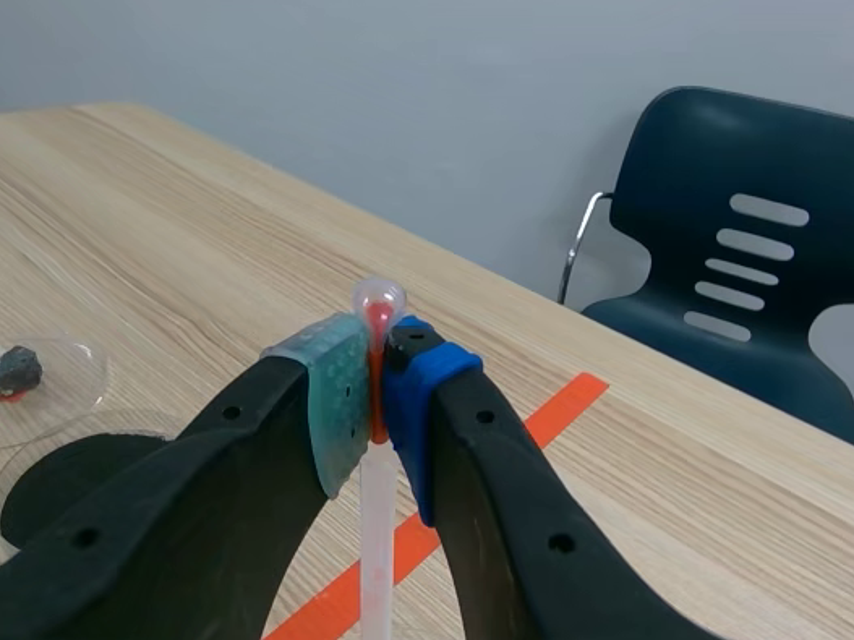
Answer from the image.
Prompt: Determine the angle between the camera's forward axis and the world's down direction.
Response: about 57°

